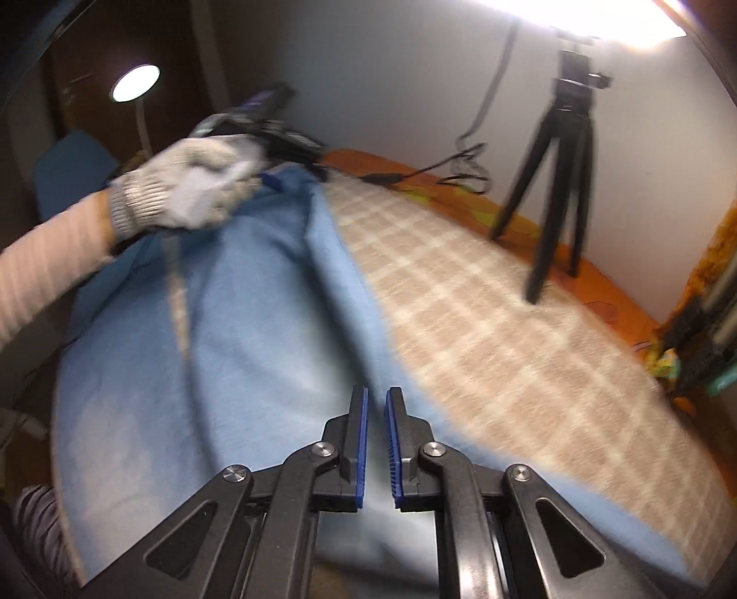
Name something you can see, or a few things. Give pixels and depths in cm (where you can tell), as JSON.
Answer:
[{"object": "black tripod", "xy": [560, 157], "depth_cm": 14.0}, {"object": "lamp", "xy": [136, 83]}]

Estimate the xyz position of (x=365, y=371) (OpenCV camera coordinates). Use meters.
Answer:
(-0.002, 0.034, 0.170)

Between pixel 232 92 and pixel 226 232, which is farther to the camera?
pixel 232 92

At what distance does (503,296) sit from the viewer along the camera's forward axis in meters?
0.221

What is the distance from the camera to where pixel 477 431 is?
0.156 metres

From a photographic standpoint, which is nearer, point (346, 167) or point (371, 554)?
point (371, 554)

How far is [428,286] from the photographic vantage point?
0.236 meters

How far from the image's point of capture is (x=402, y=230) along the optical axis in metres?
0.290

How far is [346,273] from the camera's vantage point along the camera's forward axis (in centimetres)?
22.5

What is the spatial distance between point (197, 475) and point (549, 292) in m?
0.307

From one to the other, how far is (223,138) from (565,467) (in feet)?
1.231

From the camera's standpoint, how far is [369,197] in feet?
1.125

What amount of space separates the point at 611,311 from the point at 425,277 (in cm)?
19.6

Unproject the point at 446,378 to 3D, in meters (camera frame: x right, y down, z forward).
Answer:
(0.052, 0.042, 0.182)

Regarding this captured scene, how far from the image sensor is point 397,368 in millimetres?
177

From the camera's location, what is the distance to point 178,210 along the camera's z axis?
0.641 feet

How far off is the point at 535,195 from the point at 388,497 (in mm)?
330

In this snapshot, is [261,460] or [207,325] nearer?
[261,460]
